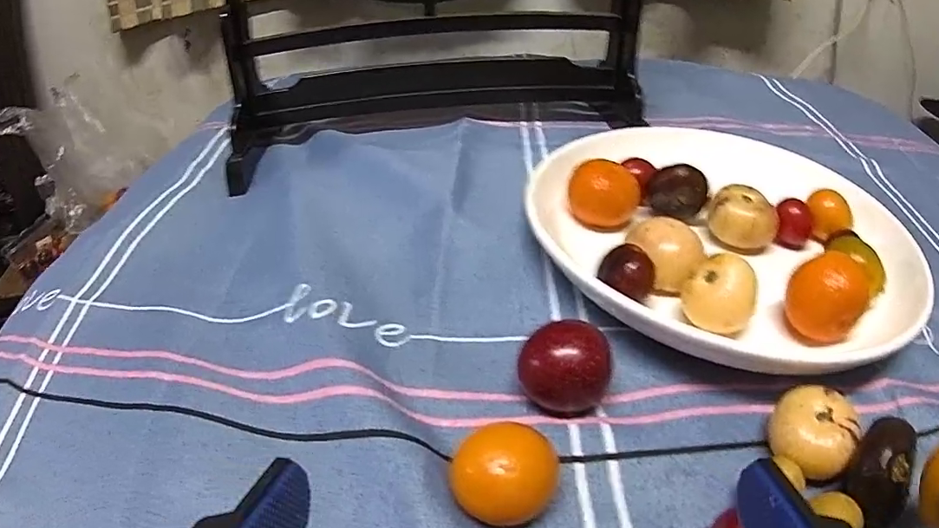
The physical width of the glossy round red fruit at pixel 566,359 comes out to 3.8 cm.
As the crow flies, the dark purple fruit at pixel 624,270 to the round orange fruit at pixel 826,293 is 10.0 cm.
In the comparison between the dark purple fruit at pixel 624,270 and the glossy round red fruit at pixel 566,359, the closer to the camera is the glossy round red fruit.
